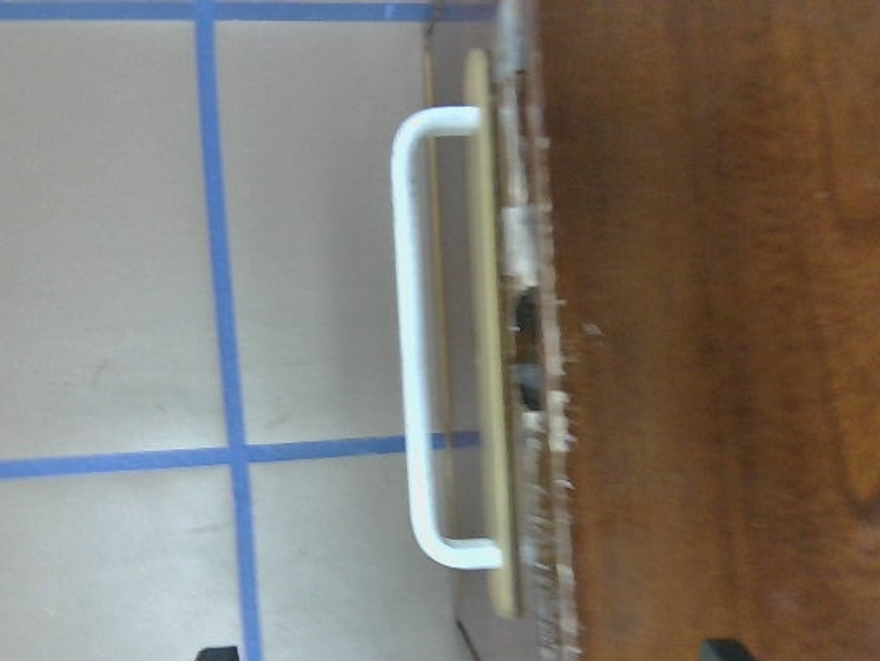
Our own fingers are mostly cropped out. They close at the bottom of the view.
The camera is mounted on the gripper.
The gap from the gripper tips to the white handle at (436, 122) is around 7.6in.
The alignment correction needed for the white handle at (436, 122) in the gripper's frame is 0.1in to the left and 5.6in up.
